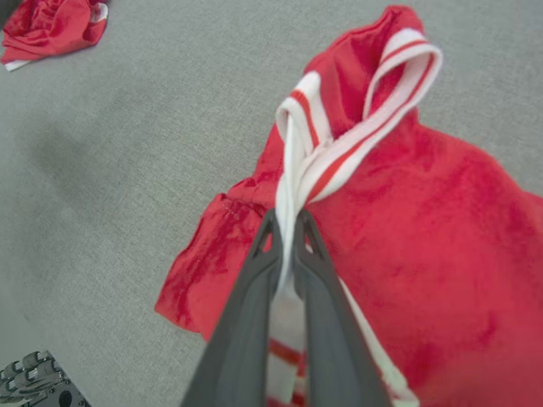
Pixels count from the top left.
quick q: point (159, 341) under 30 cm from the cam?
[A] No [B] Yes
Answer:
B
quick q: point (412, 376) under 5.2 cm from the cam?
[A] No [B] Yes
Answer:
A
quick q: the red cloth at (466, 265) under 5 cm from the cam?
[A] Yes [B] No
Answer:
B
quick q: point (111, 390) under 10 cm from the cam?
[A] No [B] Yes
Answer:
A
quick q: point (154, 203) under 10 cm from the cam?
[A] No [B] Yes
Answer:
A
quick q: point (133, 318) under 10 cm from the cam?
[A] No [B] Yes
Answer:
A
